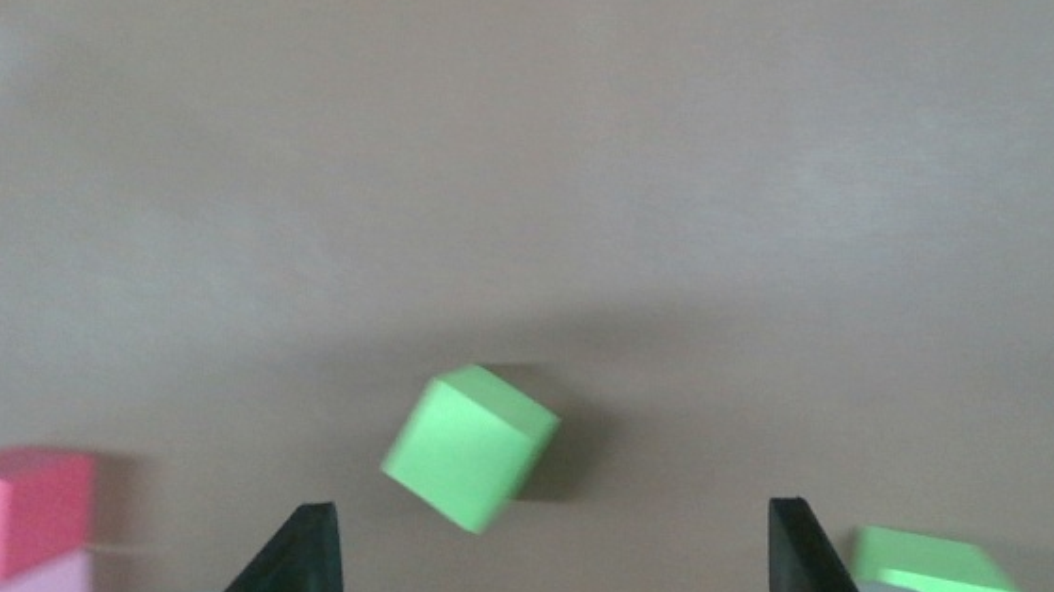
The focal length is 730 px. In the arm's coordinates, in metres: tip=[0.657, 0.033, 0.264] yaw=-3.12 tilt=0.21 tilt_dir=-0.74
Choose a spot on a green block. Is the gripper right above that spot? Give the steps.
Green block: at (476, 434)
Going straight down, the gripper lands at: (652, 359)
Gap right in the image ≈ -0.087 m
Gap up in the image ≈ -0.031 m
Image right, in the arm's axes = (cos(yaw), sin(yaw)) = (cos(-3.12), sin(-3.12)) = (-1.000, -0.022)
Image up, in the arm's axes = (-sin(yaw), cos(yaw)) = (0.022, -1.000)
Move = gap right × image right + gap up × image up = -0.087 × (-1.000, -0.022) + (-0.031) × (0.022, -1.000) = (0.086, 0.033) m
Goal = tip + move = (0.657, 0.033) + (0.086, 0.033) = (0.743, 0.066) m
Distance to move = √(0.086² + 0.033²) = 0.092 m
Lined up (within 0.02 m)? 0.092 ≥ 0.02, so no
